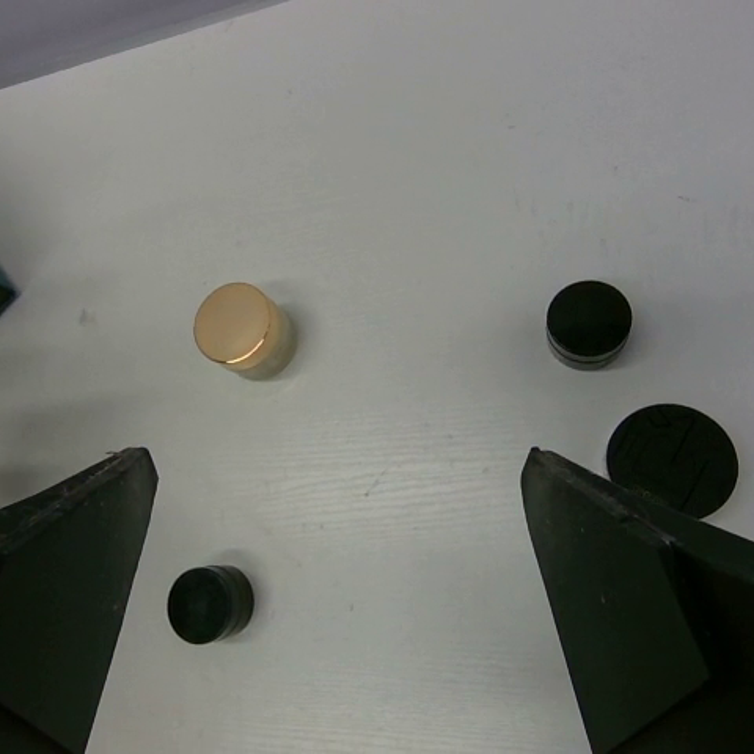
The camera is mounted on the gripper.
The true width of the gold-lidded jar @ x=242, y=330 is 2.7 inches.
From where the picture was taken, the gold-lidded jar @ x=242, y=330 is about 15.6 inches away.
